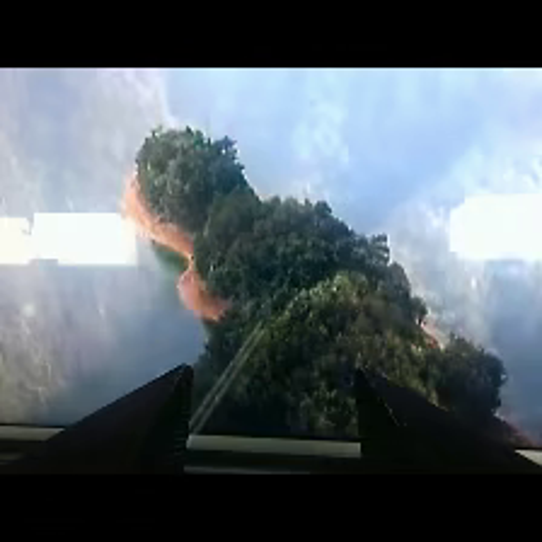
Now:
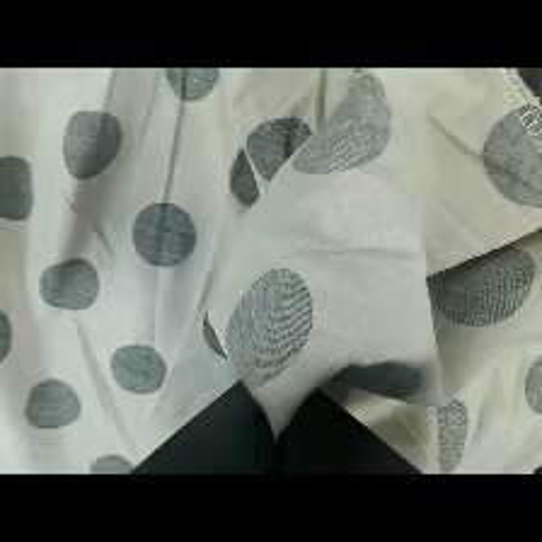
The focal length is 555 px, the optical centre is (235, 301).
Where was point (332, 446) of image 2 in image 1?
on the gripper
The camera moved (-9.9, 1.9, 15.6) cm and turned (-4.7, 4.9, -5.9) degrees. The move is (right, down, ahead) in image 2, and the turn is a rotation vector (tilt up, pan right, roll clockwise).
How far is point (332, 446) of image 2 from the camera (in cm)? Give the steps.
Match in image 1: it moves with the camera, so can't triangulate
Estimated depth: about 11.5 cm
